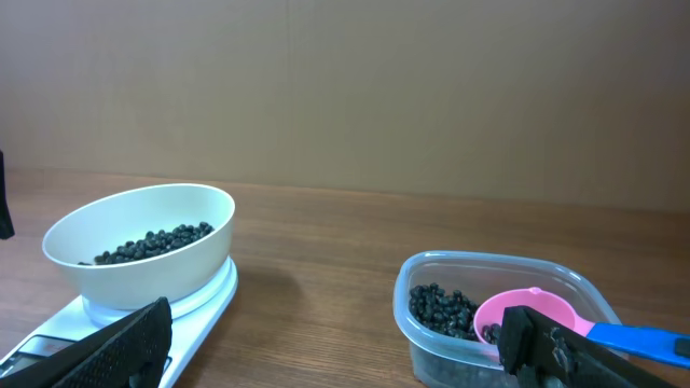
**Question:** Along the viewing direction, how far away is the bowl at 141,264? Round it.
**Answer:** 27 cm

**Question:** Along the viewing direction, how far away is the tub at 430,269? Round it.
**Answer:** 33 cm

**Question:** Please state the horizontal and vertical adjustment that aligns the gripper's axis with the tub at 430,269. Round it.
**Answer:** Right 8 cm, down 13 cm

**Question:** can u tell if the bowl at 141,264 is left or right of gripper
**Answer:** Left

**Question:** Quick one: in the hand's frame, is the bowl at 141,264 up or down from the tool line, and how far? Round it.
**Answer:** Down 9 cm

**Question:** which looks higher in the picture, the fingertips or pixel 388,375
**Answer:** The fingertips

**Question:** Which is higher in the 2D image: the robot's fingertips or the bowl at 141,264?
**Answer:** The bowl at 141,264

